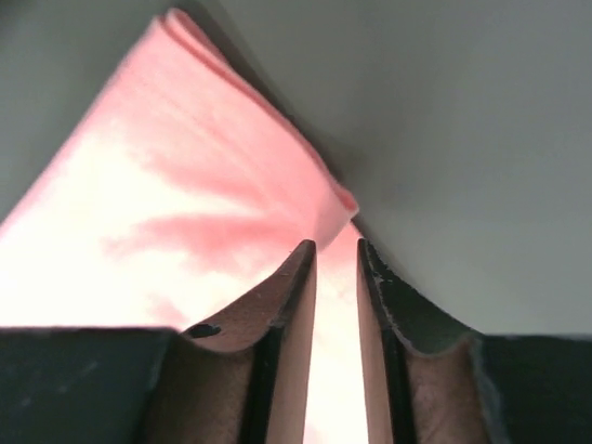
the cloth at (184, 188) horizontal offset from tool tip = left 6.1 cm
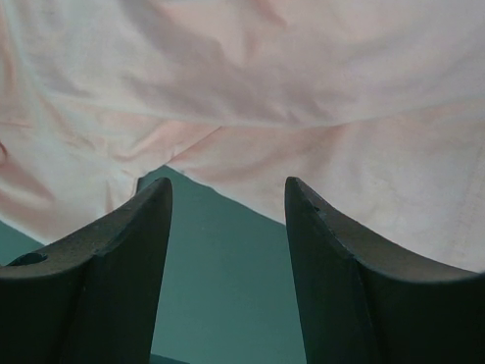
the cloth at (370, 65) horizontal offset from tool tip = right 8.6 cm
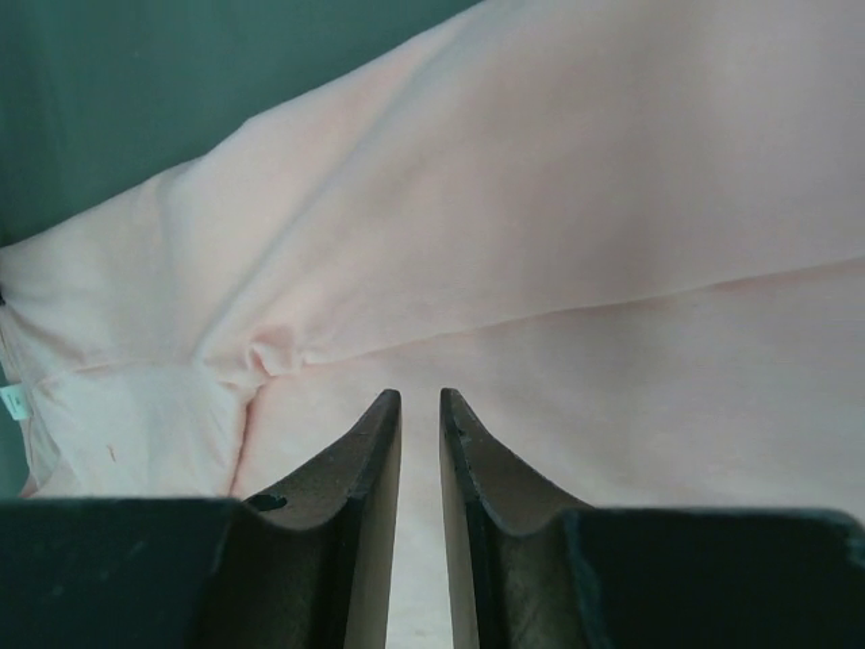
the cloth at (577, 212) horizontal offset from tool tip = right 4.6 cm
